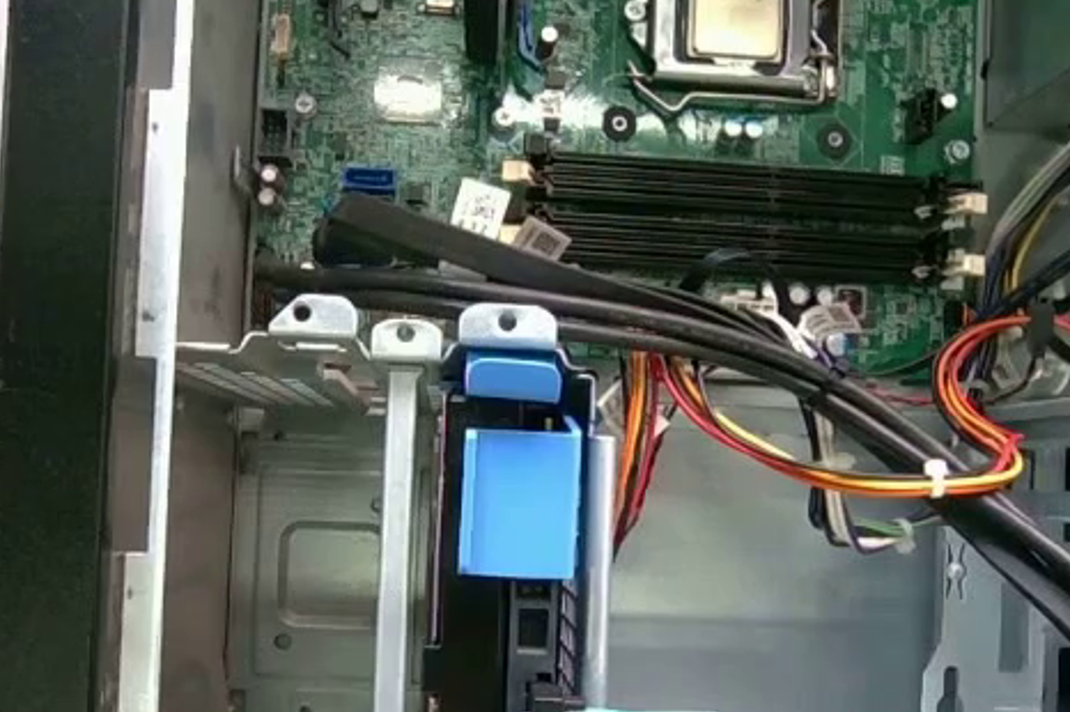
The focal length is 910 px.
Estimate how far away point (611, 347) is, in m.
0.245
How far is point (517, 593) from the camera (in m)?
0.165
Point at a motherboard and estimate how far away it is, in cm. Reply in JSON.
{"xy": [660, 90], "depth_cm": 30.8}
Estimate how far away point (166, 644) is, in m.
0.230
